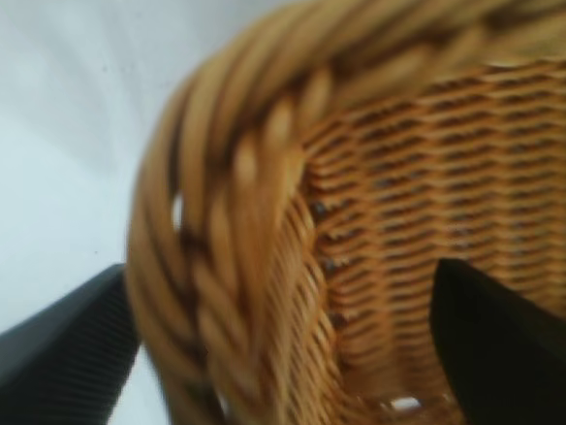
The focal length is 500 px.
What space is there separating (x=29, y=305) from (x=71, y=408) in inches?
3.90

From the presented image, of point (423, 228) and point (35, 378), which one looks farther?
point (423, 228)

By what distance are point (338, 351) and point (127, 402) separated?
86 millimetres

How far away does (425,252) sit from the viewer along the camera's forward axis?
16.8 cm

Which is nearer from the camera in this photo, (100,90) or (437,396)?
(100,90)

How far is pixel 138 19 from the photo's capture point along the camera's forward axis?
0.485 feet

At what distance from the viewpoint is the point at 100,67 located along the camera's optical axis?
0.496 feet

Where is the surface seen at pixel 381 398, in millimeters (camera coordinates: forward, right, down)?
(190, 37, 69)

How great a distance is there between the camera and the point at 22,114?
0.501 feet

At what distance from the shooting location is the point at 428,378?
0.623 feet

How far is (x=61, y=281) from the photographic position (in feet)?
0.58

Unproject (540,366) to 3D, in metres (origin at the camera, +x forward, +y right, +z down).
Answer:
(0.079, 0.040, 0.024)

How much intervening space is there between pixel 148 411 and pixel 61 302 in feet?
0.40

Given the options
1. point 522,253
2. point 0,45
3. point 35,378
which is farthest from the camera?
point 522,253

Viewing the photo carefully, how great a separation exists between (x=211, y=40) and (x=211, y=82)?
1.3 cm

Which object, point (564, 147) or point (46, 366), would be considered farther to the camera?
point (564, 147)

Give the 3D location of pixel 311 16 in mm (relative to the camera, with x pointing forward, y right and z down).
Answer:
(153, 9, -61)

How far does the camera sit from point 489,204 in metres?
0.17

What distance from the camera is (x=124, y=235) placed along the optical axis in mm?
172

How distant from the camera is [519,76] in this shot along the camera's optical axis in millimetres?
151

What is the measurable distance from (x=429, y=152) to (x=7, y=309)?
151 millimetres

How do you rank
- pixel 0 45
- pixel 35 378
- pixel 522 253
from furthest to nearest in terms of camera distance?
pixel 522 253
pixel 0 45
pixel 35 378

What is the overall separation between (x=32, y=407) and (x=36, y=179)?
10.0cm
